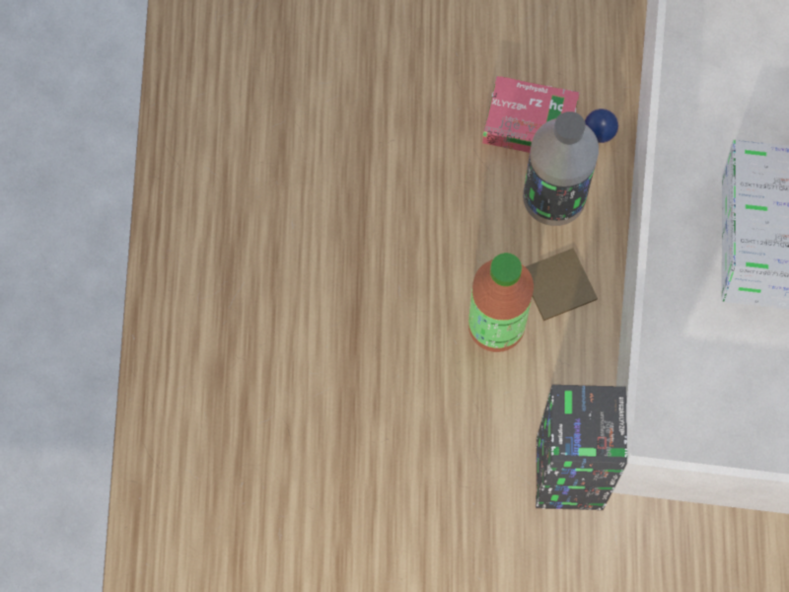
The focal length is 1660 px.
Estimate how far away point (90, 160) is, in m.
2.755
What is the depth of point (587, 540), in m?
1.672
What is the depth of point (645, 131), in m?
1.727
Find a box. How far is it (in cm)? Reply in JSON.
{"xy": [581, 447], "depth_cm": 150.6}
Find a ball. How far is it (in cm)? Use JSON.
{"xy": [603, 124], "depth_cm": 179.0}
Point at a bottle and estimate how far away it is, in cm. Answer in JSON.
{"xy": [500, 303], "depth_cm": 161.9}
